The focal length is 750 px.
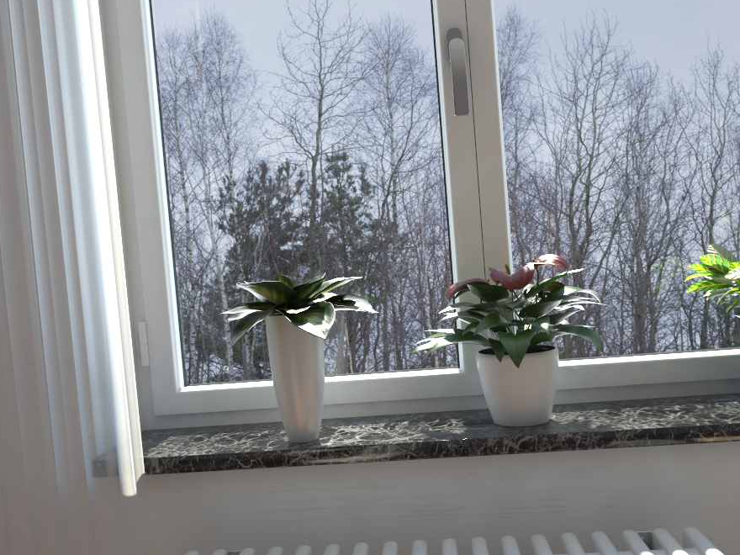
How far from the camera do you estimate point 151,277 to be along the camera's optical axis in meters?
1.58

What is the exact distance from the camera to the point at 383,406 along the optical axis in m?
1.56

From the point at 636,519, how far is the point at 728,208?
2.18ft

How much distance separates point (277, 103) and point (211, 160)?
0.19 metres

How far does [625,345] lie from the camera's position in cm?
155

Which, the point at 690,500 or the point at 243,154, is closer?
the point at 690,500

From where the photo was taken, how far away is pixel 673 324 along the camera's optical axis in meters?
1.54

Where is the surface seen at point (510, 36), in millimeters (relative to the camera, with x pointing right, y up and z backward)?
(288, 496, -1557)

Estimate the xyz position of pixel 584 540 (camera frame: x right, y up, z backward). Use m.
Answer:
(0.38, -0.47, -1.31)

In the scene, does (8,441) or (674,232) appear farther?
(674,232)

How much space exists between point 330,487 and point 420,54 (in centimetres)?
89

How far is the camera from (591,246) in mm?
1550

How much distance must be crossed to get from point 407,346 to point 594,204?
19.1 inches

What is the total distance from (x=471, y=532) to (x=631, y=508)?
28 cm

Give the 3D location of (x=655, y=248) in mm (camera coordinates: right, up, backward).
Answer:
(587, 59, -1540)

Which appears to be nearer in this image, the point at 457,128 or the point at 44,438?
the point at 44,438

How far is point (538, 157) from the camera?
5.10ft

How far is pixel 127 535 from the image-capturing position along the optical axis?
1.29 meters

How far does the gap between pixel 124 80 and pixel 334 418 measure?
0.84 m

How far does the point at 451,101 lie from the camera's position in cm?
153

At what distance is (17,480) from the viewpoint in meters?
1.31
